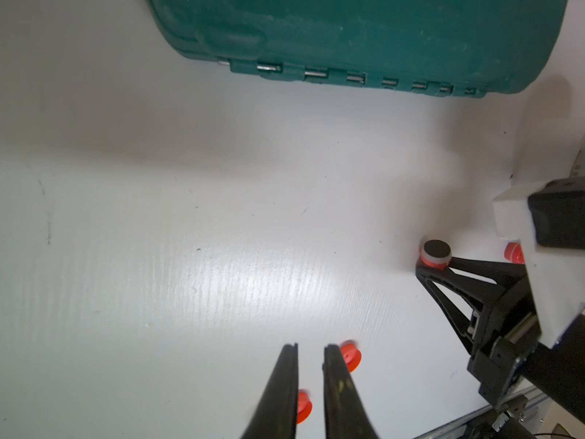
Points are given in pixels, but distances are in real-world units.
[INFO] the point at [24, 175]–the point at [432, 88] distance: 225 millimetres
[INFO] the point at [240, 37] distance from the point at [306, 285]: 158 millimetres
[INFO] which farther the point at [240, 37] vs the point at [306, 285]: the point at [306, 285]
